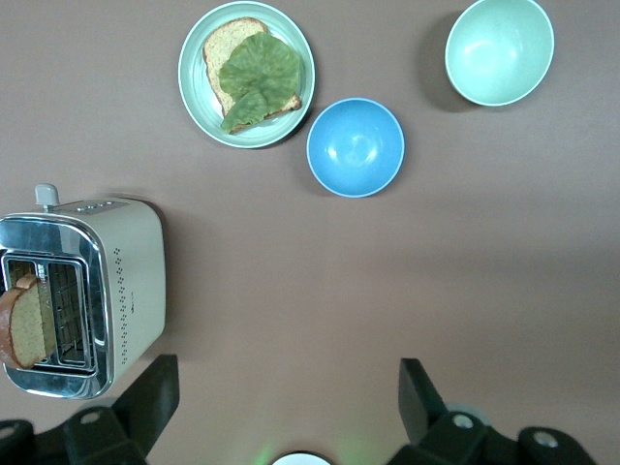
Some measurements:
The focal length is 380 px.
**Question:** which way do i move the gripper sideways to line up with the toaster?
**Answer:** left

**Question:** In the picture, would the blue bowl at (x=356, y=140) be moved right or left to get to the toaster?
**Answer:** left

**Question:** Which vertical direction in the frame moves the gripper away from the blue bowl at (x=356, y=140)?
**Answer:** down

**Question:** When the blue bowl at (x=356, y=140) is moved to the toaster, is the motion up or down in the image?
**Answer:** down

